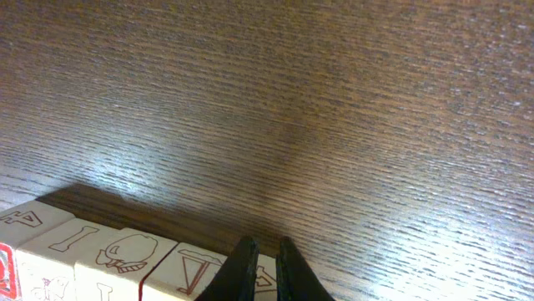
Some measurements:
Tell me the sideways offset of the butterfly block at (113, 267) relative to the end effector. Use meters. Answer in a sentence.

Laterally, the butterfly block at (113, 267) lies away from the gripper tips by 0.061 metres left.

I'm trying to aim at the beige block at (48, 254) — tell me the sideways and up/down shift. Use meters. Answer in a sentence.

To point right at the beige block at (48, 254), I need to shift 0.092 metres left and 0.017 metres down.

Report the butterfly block at (113, 267)'s offset above or below the gripper's aim line in the gripper frame. Use meters. Answer in a sentence.

On the wrist cam picture, the butterfly block at (113, 267) is away from where the fingers aim, vertically, by 0.018 metres down.

How much farther forward along the tool axis is the butterfly block at (113, 267) than the fingertips (meters)? Answer in a sentence.

Along the tool axis, the butterfly block at (113, 267) sits beyond the tool tip by 0.007 metres.

